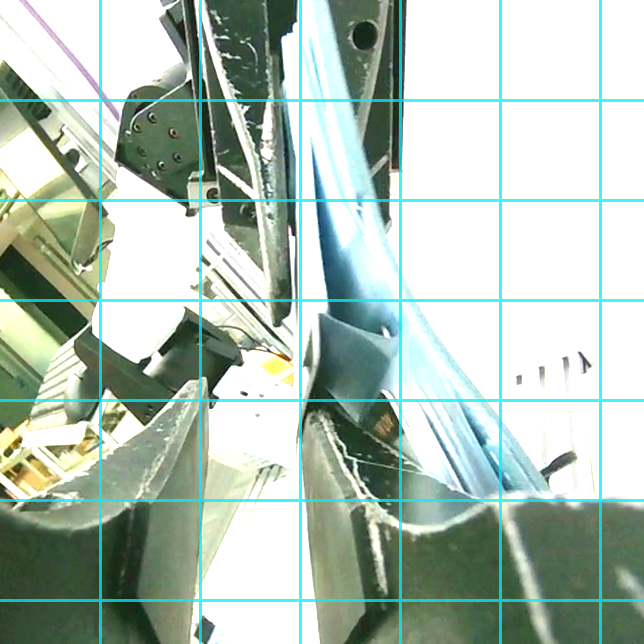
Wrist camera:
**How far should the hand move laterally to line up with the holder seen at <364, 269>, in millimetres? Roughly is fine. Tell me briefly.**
20 mm right, roughly.

